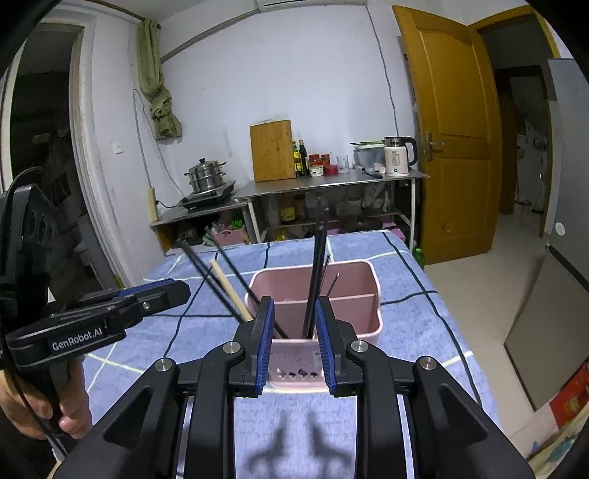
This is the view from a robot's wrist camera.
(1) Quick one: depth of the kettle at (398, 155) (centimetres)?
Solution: about 110.5 cm
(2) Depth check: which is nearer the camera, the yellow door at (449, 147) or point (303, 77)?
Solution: the yellow door at (449, 147)
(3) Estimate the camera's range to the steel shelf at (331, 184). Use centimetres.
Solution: about 120.9 cm
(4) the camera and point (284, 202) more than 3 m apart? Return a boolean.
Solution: false
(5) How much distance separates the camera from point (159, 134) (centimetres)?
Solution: about 138.5 cm
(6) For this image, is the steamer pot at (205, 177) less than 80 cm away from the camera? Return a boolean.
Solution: false
